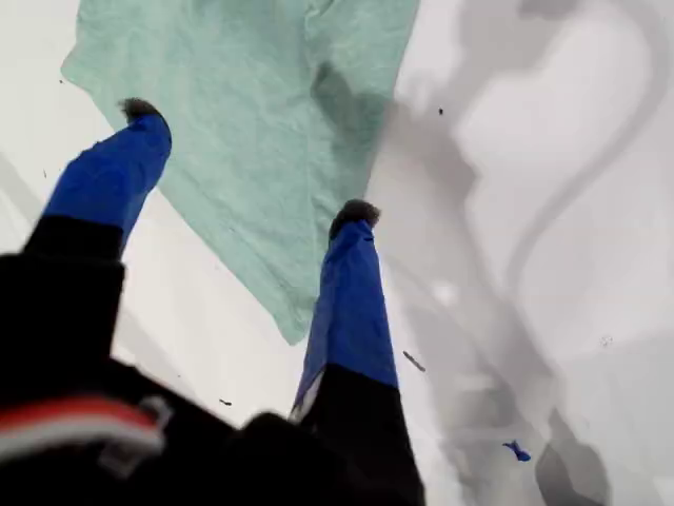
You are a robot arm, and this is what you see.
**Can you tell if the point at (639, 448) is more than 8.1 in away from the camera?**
yes

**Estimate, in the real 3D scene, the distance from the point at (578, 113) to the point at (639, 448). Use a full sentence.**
The vector from the point at (578, 113) to the point at (639, 448) has a length of 6.6 in.

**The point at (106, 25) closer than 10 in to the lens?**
no

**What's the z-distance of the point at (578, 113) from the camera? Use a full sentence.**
Along the camera's viewing axis, the point at (578, 113) is 9.1 in out.

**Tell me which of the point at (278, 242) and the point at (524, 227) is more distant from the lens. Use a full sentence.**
Between the point at (278, 242) and the point at (524, 227), the more distant from the lens is the point at (278, 242).

